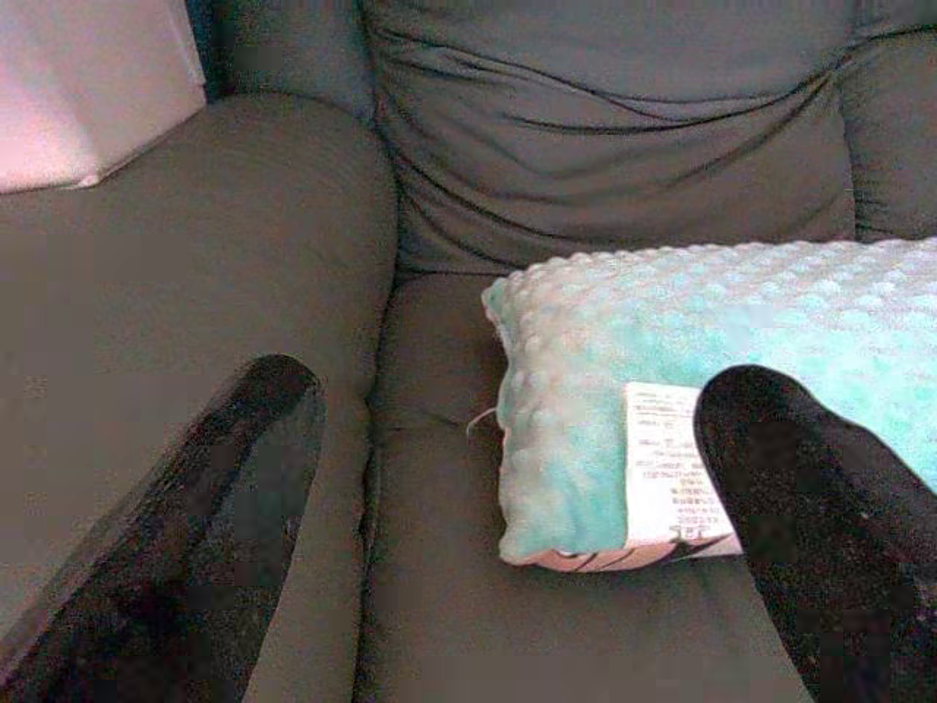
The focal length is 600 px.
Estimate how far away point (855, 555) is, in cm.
6.4
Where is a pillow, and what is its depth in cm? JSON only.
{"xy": [612, 337], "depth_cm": 25.7}
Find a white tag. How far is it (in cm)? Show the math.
Position in the image: (675, 504)
Edges: (681, 386), (682, 540)
Apparent size = √((682 − 681)² + (540 − 386)²) = 154 px
True size ≈ 6.0 cm
Distance from the camera = focal length × true size / apparent size = 600 × 6.0 / 154 = 23.4 cm
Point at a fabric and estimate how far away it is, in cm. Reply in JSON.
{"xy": [239, 245], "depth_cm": 30.2}
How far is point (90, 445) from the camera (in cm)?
18.7
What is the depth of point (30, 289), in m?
0.234
